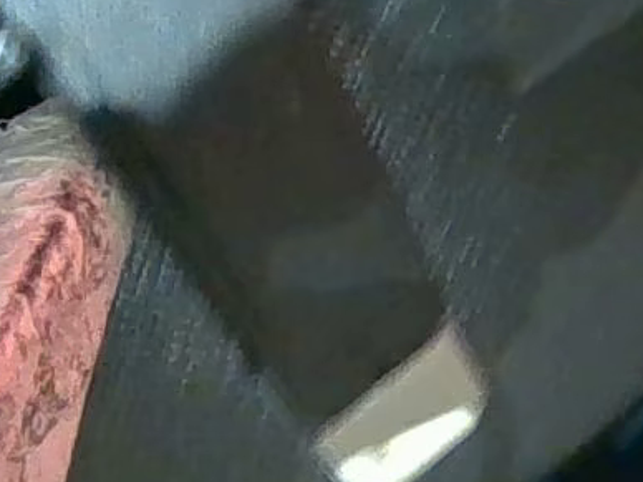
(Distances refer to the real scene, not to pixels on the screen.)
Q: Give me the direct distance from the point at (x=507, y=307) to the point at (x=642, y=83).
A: 0.045 m
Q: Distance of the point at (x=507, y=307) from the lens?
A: 0.184 m
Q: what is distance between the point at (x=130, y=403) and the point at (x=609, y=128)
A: 0.088 m
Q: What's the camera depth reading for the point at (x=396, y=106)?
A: 0.159 m
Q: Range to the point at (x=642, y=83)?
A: 0.171 m
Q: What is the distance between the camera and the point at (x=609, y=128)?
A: 0.173 m
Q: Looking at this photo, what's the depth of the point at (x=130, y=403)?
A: 0.170 m
